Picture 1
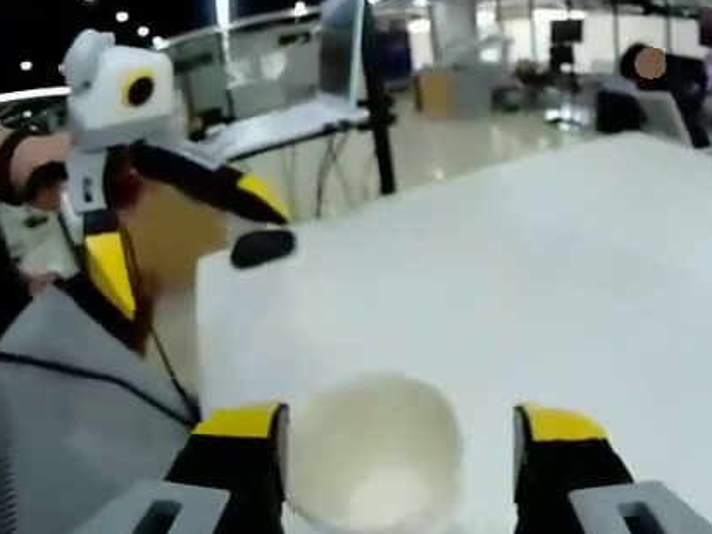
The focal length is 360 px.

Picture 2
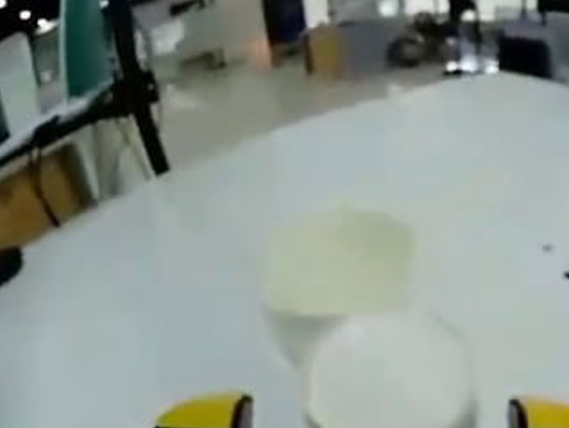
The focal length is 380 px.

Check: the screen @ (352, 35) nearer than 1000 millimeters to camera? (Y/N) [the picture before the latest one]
Y
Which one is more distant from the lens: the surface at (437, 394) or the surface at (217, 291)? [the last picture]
The surface at (217, 291), it's more distant.
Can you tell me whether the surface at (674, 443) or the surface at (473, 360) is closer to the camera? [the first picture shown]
The nearer one is the surface at (674, 443).
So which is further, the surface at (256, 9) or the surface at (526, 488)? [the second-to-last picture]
I'd go with the surface at (256, 9).
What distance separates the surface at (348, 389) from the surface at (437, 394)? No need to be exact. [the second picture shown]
Close to 22 millimeters.
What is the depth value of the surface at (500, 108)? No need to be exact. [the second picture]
That's 544 millimeters.
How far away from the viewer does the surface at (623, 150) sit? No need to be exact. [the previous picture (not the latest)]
691 millimeters or so.
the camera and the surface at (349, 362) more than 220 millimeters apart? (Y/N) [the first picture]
Y
